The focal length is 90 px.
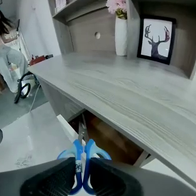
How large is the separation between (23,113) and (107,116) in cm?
113.5

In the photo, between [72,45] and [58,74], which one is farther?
[72,45]

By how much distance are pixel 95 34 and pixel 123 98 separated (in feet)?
2.010

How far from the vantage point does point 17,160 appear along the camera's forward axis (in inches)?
16.26

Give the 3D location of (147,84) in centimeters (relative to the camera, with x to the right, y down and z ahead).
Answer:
(11.4, -3.3, 20.2)

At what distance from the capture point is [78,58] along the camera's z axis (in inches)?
19.59

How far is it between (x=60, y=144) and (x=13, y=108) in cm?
98.1

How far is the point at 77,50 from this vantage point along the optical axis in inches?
30.33

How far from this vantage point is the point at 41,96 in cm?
106.3

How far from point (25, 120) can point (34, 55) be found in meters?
2.567

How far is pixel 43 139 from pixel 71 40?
0.914 metres

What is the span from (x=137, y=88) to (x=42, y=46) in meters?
2.063

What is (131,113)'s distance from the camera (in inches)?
5.16

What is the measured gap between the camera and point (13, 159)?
1.357 feet

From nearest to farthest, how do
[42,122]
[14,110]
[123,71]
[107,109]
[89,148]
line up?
[89,148] → [107,109] → [123,71] → [42,122] → [14,110]

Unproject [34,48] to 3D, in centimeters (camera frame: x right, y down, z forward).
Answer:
(-167.1, -144.6, 198.3)

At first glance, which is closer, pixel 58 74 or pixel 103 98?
pixel 103 98

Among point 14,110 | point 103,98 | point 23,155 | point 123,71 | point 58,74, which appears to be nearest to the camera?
point 103,98

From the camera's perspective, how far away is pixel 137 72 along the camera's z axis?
26.4 cm

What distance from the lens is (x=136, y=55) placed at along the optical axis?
42.2 centimetres

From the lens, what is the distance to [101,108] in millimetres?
143

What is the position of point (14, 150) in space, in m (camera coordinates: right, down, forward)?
(-0.714, 0.431, 0.481)

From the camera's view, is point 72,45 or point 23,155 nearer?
point 23,155
